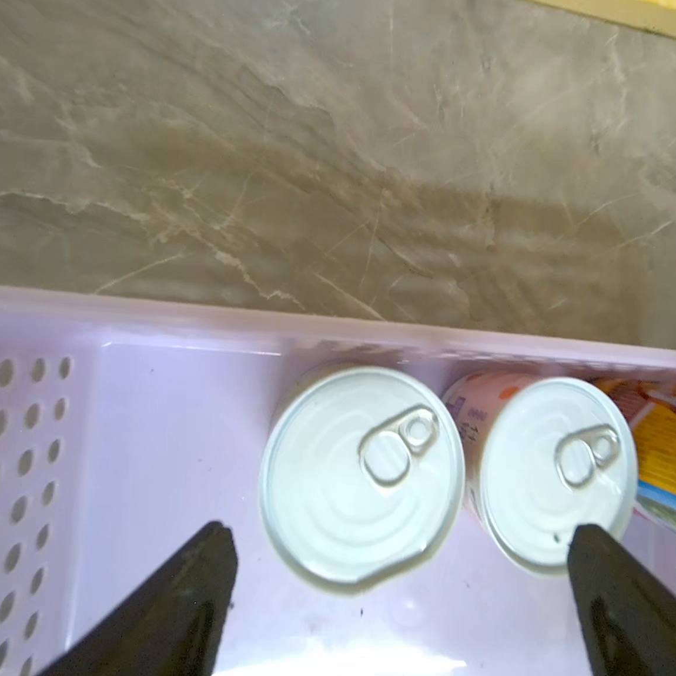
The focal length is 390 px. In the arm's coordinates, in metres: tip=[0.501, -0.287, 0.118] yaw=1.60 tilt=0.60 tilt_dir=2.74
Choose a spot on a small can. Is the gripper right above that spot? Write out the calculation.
Small can: pixel (544, 429)
Going straight down, the gripper lands at: (358, 482)
Gap right in the picture: about 0.076 m
Gap up in the picture: about 0.014 m
Picture right, in the arm's axes = (cos(yaw), sin(yaw)) = (cos(1.60), sin(1.60)) = (-0.029, 1.000)
Picture up, in the arm's axes = (-sin(yaw), cos(yaw)) = (-1.000, -0.029)
Move = gap right * picture right + gap up * picture up = 0.076 * (-0.029, 1.000) + 0.014 * (-1.000, -0.029) = (-0.016, 0.076) m
Target = tip + move = (0.501, -0.287) + (-0.016, 0.076) = (0.485, -0.211) m
Distance to move = sqrt((-0.016)^2 + 0.076^2) = 0.078 m
Lined up (within 0.02 m)? 0.078 >= 0.02, so no
